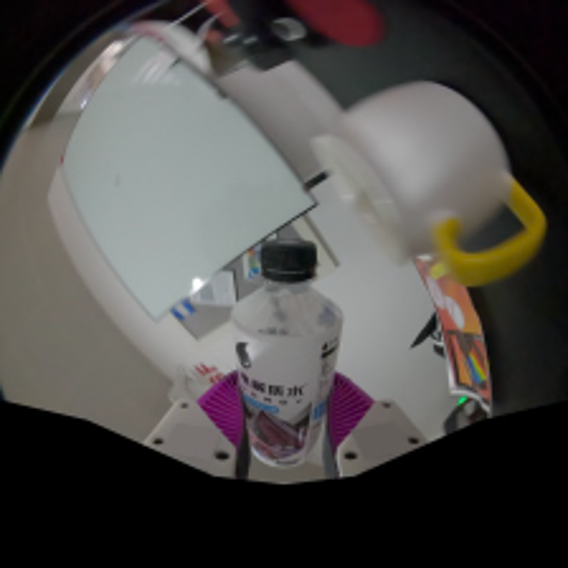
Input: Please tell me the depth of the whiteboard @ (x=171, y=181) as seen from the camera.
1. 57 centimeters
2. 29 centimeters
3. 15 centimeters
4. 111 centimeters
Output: 1
